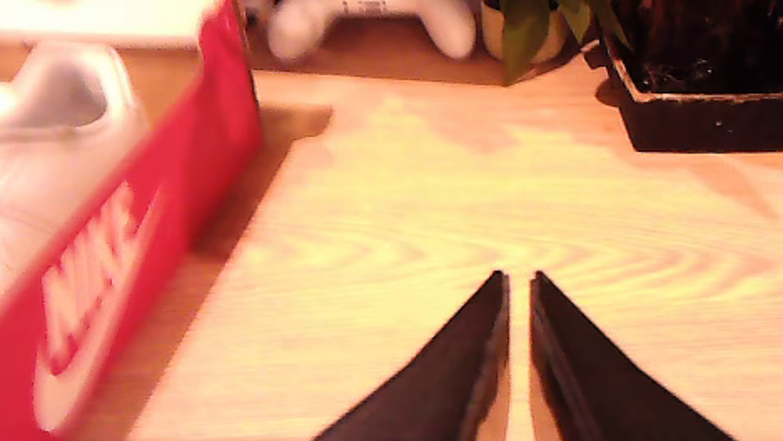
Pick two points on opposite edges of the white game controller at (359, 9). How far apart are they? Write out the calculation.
Actual size ≈ 14.8 cm
Endpoints: (272, 12), (467, 7)
Size in pixels = √((467 - 272)² + (12 - 7)²) = 195 px
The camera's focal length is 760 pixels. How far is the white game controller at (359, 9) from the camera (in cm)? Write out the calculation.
Distance from the camera = focal length · actual size / size in pixels = 760 · 14.8 / 195 = 57.7 cm
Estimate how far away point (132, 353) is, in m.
0.33
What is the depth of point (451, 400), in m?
0.09
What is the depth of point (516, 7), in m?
0.52
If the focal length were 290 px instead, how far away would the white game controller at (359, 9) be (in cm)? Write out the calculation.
Distance from the camera = focal length · actual size / size in pixels = 290 · 14.8 / 195 = 22.0 cm
